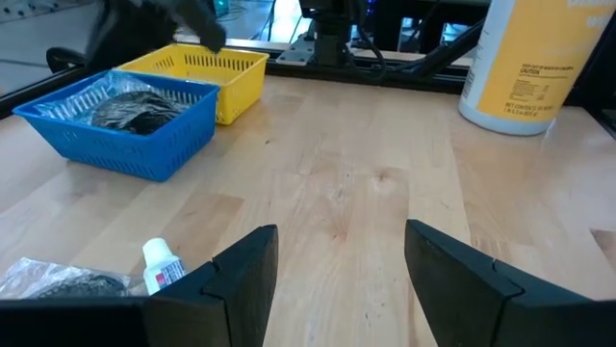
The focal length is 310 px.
Q: Pick the nearer of pixel 19,65 and pixel 156,250. Answer in JSON.
A: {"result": "pixel 156,250"}
Q: How far from pixel 156,250 is pixel 19,65? [inches] Answer in JSON.
A: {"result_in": 155.6}
Q: With pixel 349,270 as zero, what's the depth of pixel 176,86? [inches] Answer in JSON.
A: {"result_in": 4.6}
Q: how far is pixel 349,270 from pixel 453,285 in real life
[inches] Answer in JSON.
A: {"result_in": 6.0}
Q: camera to pixel 111,154 distance pls
[inches] Answer in JSON.
A: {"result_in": 11.1}
Q: Let me know the depth of pixel 453,285. [inches] Answer in JSON.
A: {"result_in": 3.0}
Q: Is pixel 12,218 less than 20 inches from the camera? Answer in JSON.
A: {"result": true}
